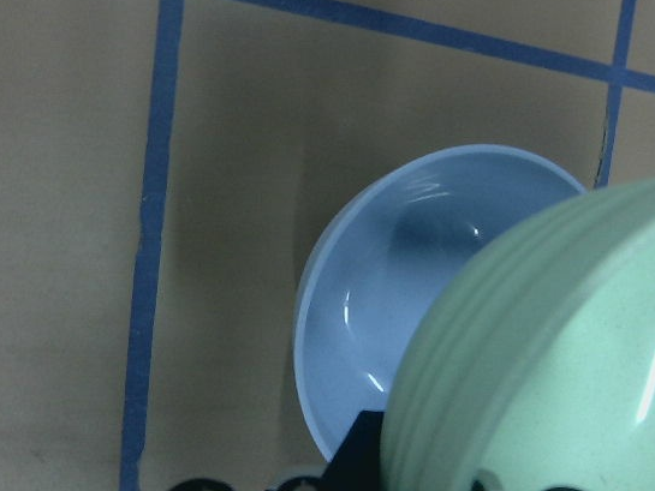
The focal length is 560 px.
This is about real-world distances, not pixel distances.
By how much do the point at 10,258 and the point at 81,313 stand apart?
3.6 cm

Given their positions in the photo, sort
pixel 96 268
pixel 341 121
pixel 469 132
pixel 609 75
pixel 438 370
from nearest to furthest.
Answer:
pixel 438 370 → pixel 96 268 → pixel 341 121 → pixel 469 132 → pixel 609 75

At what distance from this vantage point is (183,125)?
0.246 m

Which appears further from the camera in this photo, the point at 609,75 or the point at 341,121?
the point at 609,75

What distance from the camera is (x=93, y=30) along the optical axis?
231mm

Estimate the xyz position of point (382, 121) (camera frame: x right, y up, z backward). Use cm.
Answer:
(2.7, 6.1, -27.2)

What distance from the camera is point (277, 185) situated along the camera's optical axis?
0.261 metres

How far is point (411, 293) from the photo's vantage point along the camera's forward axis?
0.907ft

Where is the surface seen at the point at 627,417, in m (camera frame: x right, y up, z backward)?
(0.096, -0.055, -0.175)

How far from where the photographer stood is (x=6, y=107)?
22.6 cm

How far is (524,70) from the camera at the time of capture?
291mm

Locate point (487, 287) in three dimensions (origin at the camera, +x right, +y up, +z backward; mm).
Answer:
(35, -9, -120)

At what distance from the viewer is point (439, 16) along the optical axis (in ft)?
0.898

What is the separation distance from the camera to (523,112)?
0.966 ft

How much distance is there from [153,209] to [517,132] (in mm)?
190

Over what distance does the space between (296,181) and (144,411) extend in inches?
4.98

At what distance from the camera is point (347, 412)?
0.250 meters

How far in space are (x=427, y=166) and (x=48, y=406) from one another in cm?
19.1

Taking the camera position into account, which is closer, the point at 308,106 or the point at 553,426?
the point at 553,426

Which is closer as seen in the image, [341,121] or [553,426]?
[553,426]

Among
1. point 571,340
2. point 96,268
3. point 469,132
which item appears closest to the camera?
point 571,340

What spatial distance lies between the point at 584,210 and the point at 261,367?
0.618 feet

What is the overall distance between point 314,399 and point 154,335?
0.084m
